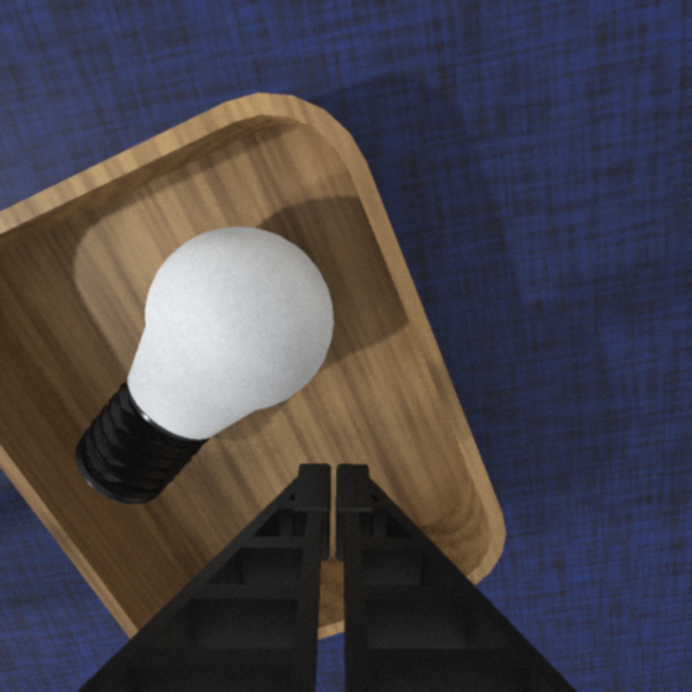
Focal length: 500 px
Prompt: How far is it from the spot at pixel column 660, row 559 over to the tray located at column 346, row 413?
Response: Somewhere around 12.3 cm.

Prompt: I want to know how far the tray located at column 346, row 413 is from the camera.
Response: About 15.2 cm from the camera.

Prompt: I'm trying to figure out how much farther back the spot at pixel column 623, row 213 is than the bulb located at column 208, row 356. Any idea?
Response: The gap is 3.5 cm.

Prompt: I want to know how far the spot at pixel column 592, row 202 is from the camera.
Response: 13.5 cm from the camera.

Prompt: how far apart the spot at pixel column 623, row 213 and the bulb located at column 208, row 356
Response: I get 11.5 cm.

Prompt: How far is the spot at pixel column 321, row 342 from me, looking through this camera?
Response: The camera is 11.2 cm from the spot at pixel column 321, row 342.

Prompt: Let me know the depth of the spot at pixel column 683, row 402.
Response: 15.4 cm, roughly.

